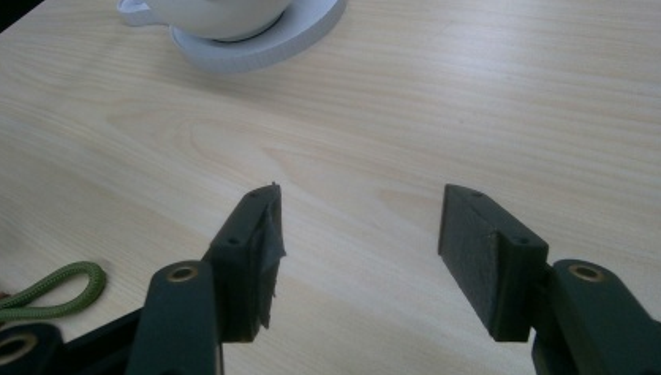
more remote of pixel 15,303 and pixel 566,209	pixel 15,303
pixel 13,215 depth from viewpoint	9.9 in
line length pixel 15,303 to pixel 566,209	12.4 in
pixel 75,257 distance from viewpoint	8.7 in
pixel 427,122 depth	8.6 in
